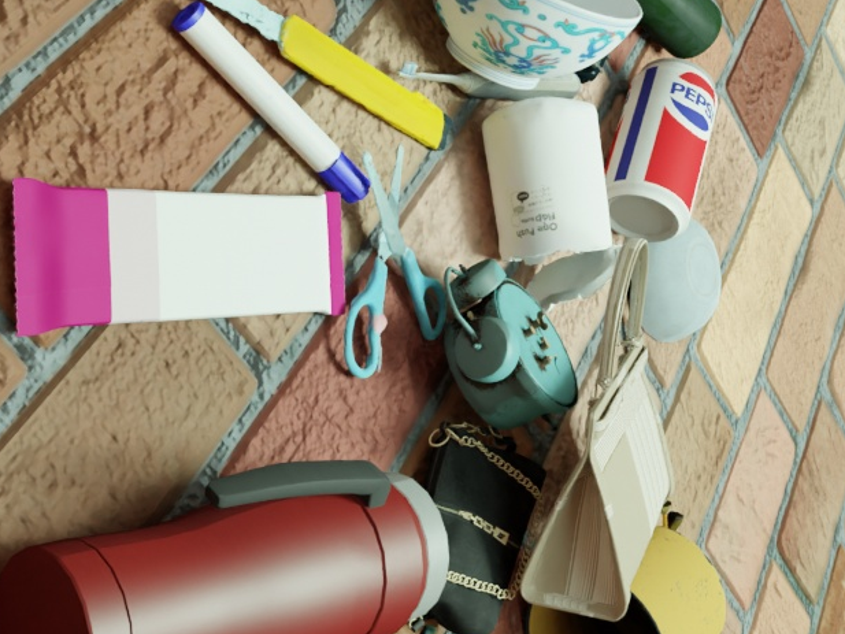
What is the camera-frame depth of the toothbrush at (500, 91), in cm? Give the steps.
Edge pixels: (399, 75), (581, 88)
Actual size parallel to the image plane: about 12.1 cm
Size in the image = sqrt((581 - 399)^2 + (88 - 75)^2) = 182 px
Focal length: about 1260 px
Distance = focal length * actual size / size in the image = 1260 * 12.1 / 182 = 83.8 cm
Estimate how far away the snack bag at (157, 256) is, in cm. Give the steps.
Edge pixels: (14, 258), (342, 250)
Actual size parallel to the image plane: about 16.2 cm
Size in the image = sqrt((342 - 14)^2 + (258 - 250)^2) = 328 px
Distance = focal length * actual size / size in the image = 1260 * 16.2 / 328 = 62.2 cm
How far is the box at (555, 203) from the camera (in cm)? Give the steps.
Edge pixels: (536, 96), (562, 302)
Actual size parallel to the image plane: about 13.6 cm
Size in the image = sqrt((562 - 536)^2 + (302 - 96)^2) = 208 px
Distance = focal length * actual size / size in the image = 1260 * 13.6 / 208 = 82.4 cm
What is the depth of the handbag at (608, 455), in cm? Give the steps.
Edge pixels: (647, 247), (536, 607)
Actual size parallel to the image plane: about 23.0 cm
Size in the image = sqrt((647 - 536)^2 + (607 - 247)^2) = 377 px
Distance = focal length * actual size / size in the image = 1260 * 23.0 / 377 = 76.9 cm
